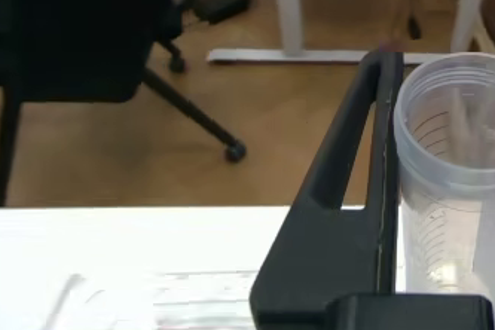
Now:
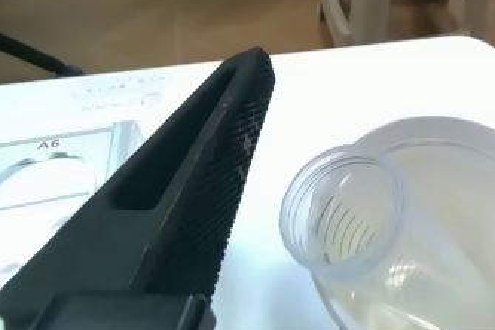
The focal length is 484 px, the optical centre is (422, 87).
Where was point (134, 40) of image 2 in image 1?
[286, 123]
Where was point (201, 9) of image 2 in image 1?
[340, 101]
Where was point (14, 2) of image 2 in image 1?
[200, 80]
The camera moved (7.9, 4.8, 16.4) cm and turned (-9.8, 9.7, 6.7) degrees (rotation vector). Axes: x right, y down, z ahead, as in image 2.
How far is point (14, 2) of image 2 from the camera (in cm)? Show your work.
Match in image 1: (200, 80)
Lens distortion: too large to triangulate
Depth ≈ 127.1 cm
